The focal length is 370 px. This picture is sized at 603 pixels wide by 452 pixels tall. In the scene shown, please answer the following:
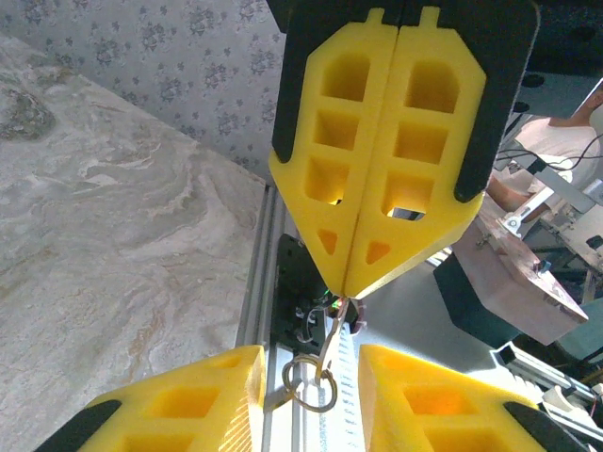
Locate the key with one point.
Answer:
(332, 337)

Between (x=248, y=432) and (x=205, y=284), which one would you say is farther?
(x=205, y=284)

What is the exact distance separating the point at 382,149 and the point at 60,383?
0.936ft

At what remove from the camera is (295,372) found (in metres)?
0.39

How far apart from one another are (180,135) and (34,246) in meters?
0.35

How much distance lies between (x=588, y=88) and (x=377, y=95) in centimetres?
6.6

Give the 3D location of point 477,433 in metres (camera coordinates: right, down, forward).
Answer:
(0.028, 0.033, 0.058)

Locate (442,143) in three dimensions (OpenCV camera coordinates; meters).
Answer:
(0.030, -0.017, 0.077)

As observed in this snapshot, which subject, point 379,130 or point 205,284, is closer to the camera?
point 379,130

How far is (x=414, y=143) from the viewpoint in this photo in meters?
0.08

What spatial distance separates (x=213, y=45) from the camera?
24.15 inches

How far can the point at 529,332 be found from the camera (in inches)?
25.16

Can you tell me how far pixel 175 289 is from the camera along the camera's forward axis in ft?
1.24

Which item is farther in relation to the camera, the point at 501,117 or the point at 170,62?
the point at 170,62

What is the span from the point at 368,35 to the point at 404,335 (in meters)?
0.55

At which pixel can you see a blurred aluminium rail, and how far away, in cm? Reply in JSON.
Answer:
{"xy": [256, 282], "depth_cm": 46.0}

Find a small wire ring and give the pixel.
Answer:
[316,388]

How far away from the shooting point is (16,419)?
0.23 meters

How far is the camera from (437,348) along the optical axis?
0.59 meters

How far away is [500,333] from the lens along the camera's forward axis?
0.67m
